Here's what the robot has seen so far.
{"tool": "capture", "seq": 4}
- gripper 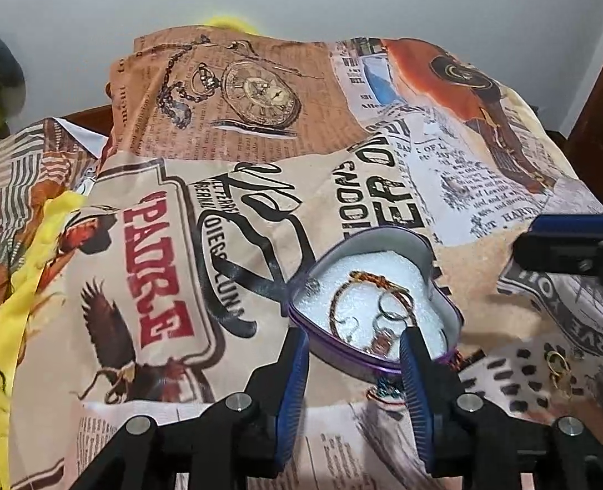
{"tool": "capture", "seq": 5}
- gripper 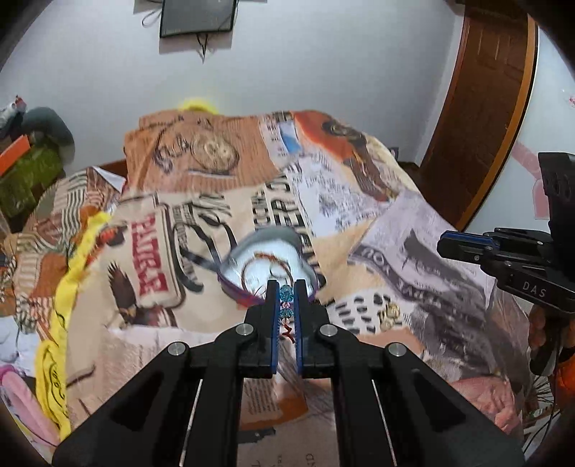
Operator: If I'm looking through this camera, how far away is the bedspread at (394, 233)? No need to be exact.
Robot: 29 cm.
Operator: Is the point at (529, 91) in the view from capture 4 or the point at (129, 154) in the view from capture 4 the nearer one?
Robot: The point at (129, 154) in the view from capture 4.
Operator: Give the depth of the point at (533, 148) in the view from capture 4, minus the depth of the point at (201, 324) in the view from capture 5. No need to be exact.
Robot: 29 cm.
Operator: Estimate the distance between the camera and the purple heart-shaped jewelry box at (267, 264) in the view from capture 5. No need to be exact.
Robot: 24 cm.
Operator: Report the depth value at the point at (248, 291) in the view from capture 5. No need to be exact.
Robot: 21 cm.
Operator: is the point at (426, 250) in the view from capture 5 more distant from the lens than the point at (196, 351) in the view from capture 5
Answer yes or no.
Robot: Yes.
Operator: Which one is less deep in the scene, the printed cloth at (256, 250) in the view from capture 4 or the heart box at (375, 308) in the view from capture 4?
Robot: The heart box.
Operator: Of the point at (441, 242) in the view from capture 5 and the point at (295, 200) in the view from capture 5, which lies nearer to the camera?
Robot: The point at (441, 242) in the view from capture 5.
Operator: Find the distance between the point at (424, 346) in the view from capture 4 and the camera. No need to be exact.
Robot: 10 cm.
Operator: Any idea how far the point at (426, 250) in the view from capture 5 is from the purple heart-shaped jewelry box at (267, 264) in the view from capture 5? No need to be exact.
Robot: 25 cm.
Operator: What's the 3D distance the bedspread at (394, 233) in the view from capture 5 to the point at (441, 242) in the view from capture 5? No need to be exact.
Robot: 13 cm.
